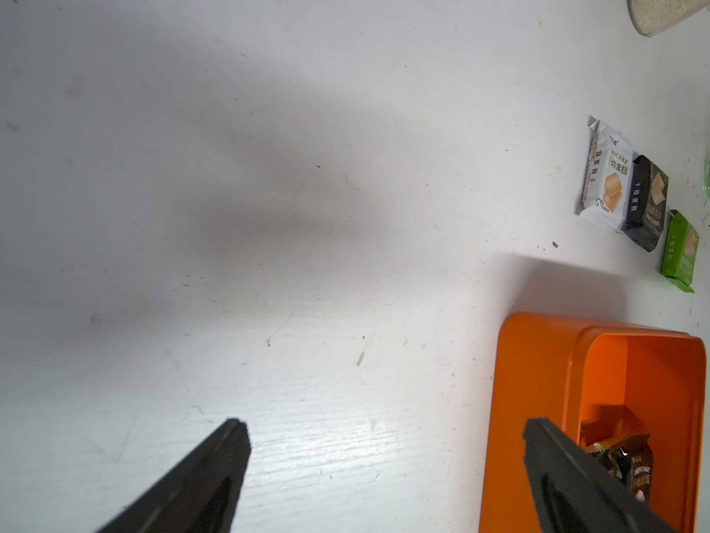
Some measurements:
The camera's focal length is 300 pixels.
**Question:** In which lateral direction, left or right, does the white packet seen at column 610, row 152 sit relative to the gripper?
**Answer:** right

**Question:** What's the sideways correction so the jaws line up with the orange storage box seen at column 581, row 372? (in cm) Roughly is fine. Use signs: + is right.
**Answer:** 11

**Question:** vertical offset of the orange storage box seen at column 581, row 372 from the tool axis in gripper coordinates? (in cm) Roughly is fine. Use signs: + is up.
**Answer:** -4

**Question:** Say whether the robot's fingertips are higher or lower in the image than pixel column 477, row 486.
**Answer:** Higher.

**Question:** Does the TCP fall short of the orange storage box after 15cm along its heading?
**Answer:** No.

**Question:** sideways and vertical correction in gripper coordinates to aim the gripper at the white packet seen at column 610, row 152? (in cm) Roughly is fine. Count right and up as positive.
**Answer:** 19, 5

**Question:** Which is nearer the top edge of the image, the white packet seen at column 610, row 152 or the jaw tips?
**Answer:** The white packet seen at column 610, row 152.

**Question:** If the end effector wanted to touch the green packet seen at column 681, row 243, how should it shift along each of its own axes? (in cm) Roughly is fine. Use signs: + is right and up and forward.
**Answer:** 33, -4, 24

